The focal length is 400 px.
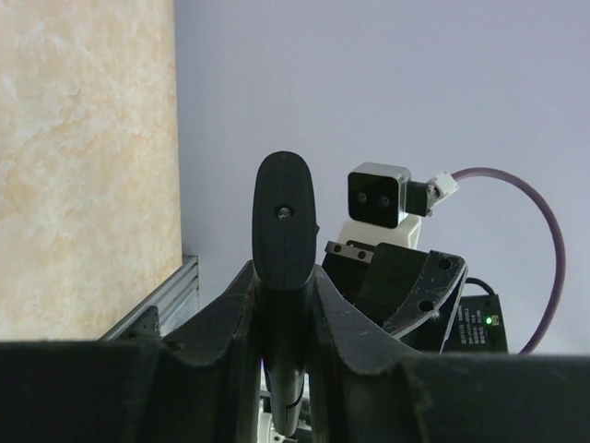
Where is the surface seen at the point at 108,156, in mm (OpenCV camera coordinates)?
(-243, -84, 508)

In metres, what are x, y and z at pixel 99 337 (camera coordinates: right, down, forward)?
(-0.256, 0.151, 0.509)

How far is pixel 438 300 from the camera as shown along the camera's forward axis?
227mm

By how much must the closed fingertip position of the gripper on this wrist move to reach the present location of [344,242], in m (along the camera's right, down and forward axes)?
(0.042, -0.003, 0.161)

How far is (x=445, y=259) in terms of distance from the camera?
24.5cm

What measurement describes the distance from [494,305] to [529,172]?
0.550 meters

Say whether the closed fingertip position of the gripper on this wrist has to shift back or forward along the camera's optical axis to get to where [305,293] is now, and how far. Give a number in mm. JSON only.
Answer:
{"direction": "back", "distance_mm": 56}

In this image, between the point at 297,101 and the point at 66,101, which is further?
the point at 297,101

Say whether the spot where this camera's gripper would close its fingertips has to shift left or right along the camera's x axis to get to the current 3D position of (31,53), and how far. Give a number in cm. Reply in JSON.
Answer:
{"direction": "left", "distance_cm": 24.7}

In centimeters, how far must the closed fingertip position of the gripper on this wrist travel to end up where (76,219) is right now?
39.0

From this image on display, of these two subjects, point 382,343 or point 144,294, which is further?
point 144,294

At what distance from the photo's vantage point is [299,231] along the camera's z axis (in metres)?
0.093

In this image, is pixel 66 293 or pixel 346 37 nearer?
pixel 66 293

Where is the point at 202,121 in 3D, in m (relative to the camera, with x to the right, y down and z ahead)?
(-0.184, -0.198, 0.781)

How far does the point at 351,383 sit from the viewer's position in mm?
60

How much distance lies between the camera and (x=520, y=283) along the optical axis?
0.802m

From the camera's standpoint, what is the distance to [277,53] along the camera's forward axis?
73.8cm

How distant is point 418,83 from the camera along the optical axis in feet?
2.392

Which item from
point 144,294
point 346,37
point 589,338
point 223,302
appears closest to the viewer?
point 223,302

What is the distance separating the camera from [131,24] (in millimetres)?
545

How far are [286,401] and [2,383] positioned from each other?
0.337 feet

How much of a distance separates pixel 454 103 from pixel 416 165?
5.06 inches

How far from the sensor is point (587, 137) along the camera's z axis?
724 millimetres

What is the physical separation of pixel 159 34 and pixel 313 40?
0.273 m

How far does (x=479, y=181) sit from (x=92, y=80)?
2.192 ft

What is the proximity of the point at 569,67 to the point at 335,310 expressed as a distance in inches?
32.04

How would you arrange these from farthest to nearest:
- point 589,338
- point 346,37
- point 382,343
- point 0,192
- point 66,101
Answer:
1. point 589,338
2. point 346,37
3. point 66,101
4. point 0,192
5. point 382,343
